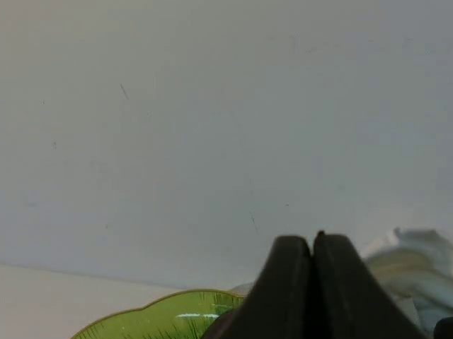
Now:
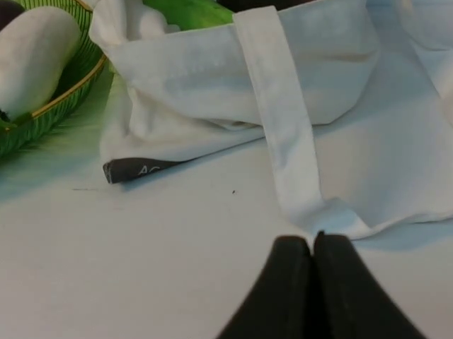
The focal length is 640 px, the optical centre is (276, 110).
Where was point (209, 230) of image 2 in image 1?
out of view
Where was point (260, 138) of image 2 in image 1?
out of view
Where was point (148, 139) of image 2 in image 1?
out of view
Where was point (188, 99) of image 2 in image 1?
out of view
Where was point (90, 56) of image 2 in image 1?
out of view
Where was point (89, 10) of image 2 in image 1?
hidden
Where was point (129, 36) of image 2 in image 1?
out of view
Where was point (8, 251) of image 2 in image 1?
out of view
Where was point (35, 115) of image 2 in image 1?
out of view
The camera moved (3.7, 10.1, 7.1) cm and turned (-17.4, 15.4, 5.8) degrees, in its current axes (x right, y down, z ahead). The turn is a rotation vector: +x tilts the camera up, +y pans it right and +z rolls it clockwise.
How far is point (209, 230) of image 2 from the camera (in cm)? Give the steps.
Same point in image 1: out of view, so can't triangulate
Estimated depth ≈ 35.0 cm
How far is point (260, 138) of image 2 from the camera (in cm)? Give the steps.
Same point in image 1: out of view, so can't triangulate
Estimated depth ≈ 41.3 cm
